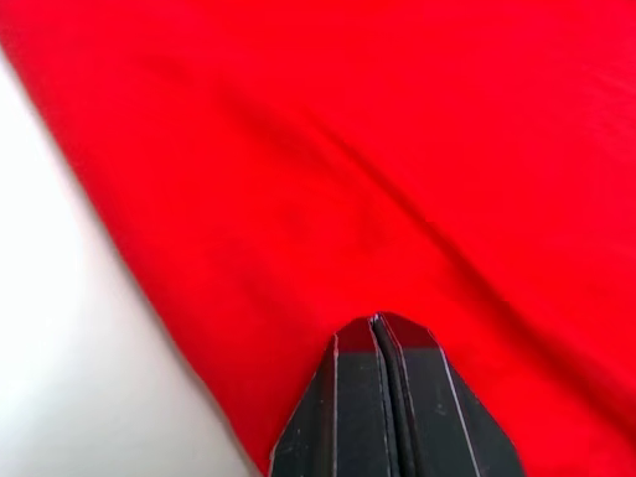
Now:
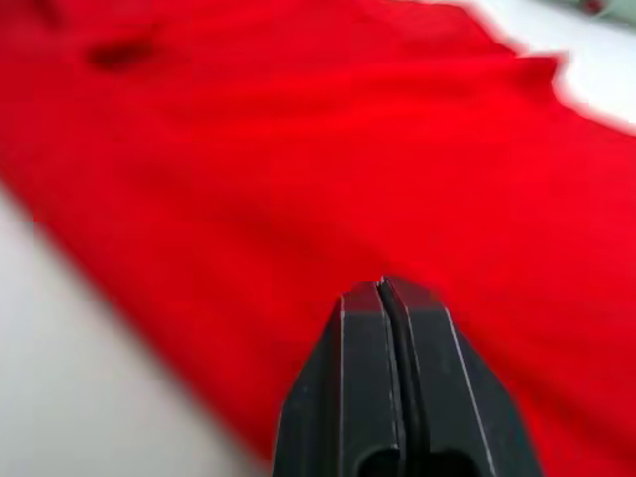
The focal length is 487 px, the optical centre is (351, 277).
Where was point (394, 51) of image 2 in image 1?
out of view
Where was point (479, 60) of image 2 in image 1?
out of view
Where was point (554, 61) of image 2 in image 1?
out of view
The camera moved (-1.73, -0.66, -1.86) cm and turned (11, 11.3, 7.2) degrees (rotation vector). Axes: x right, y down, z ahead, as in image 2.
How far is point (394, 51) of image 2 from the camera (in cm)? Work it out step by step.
In image 1: out of view, so can't triangulate
Estimated depth ≈ 27.1 cm
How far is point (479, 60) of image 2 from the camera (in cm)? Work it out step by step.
In image 1: out of view, so can't triangulate
Estimated depth ≈ 27.7 cm
